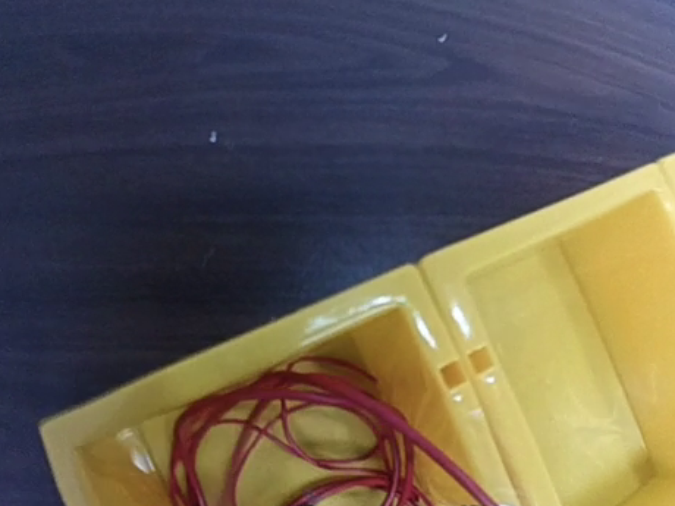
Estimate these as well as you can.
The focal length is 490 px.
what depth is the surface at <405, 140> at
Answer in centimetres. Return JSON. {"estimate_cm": 24.4}
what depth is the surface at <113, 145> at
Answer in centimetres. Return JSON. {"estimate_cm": 22.0}
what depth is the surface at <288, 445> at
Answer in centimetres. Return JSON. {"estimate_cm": 19.0}
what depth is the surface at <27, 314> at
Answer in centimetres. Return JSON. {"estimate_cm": 19.3}
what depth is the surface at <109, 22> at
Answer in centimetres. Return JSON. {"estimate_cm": 23.8}
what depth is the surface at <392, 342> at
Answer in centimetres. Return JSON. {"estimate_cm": 15.8}
